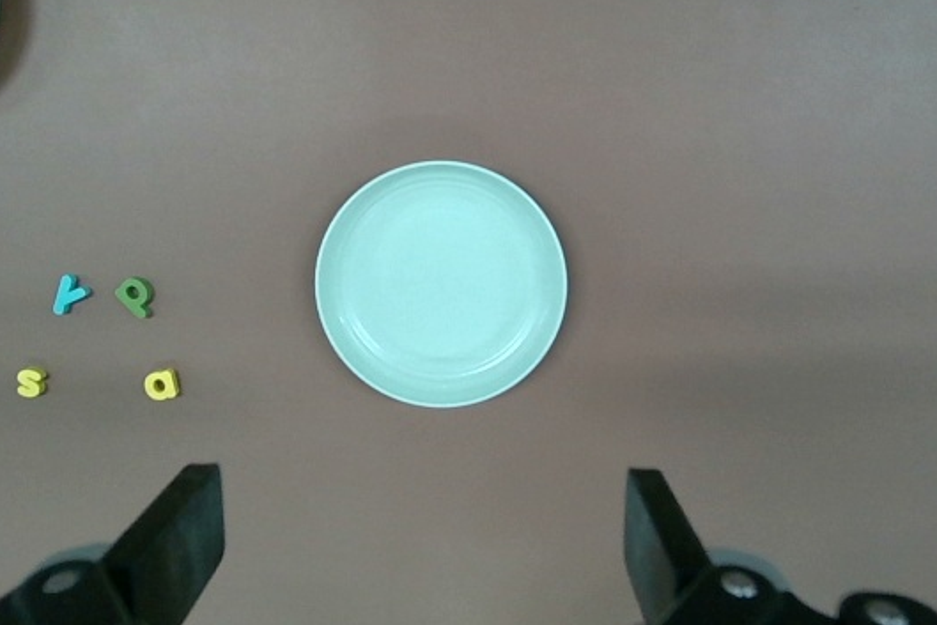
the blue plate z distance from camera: 55.9 centimetres
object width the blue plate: 19.8 centimetres
